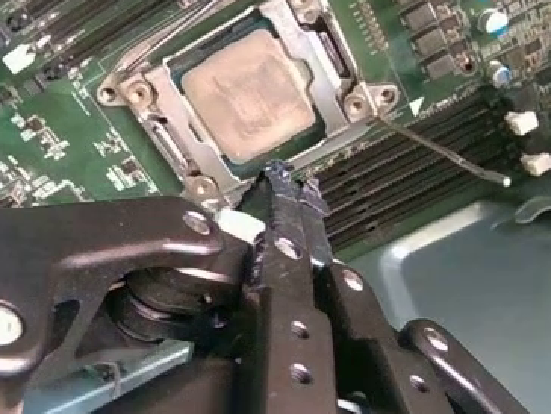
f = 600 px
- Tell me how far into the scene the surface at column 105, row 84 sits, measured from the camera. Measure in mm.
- 231 millimetres
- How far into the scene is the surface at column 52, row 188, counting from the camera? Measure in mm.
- 252 millimetres
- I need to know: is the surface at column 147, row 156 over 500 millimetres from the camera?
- nope
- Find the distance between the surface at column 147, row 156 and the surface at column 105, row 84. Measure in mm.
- 34 millimetres
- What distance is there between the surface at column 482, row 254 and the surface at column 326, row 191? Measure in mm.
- 68 millimetres
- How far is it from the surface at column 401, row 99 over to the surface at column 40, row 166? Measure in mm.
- 150 millimetres
